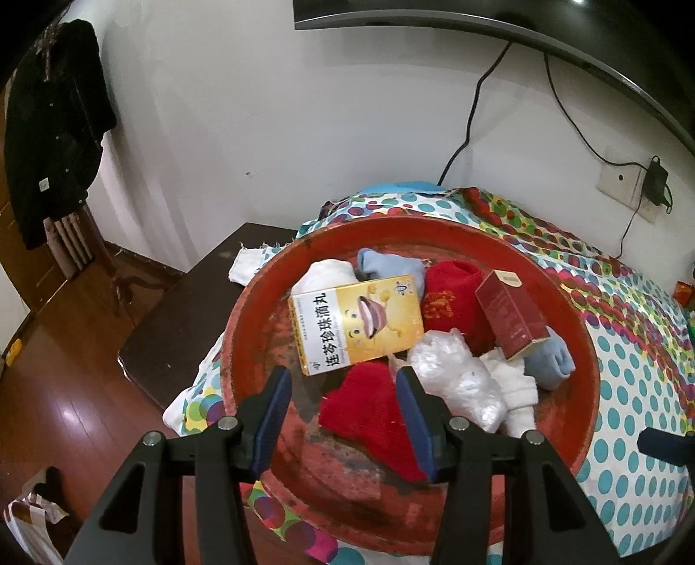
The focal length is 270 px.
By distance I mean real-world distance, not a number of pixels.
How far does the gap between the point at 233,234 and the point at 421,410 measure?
2.206 feet

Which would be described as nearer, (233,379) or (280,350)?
(233,379)

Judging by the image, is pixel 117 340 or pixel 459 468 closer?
pixel 459 468

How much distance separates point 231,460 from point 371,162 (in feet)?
1.627

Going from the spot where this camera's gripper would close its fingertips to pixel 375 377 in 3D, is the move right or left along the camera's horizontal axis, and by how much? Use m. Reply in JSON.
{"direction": "right", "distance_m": 0.020}

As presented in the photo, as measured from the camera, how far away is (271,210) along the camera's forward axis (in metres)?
0.631

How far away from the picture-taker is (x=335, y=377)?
20.3cm

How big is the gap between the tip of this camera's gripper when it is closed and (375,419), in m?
0.037

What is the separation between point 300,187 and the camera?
551 millimetres

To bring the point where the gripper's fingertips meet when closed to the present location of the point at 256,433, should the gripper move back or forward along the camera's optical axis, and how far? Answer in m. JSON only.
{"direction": "back", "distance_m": 0.059}

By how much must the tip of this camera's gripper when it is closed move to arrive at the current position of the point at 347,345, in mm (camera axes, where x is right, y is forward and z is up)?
(3, 33, 6)

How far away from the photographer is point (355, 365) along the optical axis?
158 millimetres

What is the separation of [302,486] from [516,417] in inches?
5.82

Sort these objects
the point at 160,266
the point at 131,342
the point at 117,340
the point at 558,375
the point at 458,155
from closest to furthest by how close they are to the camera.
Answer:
the point at 558,375, the point at 458,155, the point at 131,342, the point at 117,340, the point at 160,266

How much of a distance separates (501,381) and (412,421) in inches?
4.04

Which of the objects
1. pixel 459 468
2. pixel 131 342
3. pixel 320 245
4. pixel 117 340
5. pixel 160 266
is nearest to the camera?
pixel 459 468

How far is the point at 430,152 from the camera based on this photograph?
0.387 metres

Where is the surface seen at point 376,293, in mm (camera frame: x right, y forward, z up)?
(22, 171, 4)

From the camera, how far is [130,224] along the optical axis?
1.090m

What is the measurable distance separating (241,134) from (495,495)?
730mm

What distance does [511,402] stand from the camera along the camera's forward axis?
141mm

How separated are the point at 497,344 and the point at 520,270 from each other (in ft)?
0.420

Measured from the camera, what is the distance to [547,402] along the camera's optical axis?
0.551 feet

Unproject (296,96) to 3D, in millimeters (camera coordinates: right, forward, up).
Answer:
(-90, 398, 392)

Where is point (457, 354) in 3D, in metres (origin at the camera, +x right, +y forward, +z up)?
(0.065, 0.138, -0.031)

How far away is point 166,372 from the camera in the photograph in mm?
362
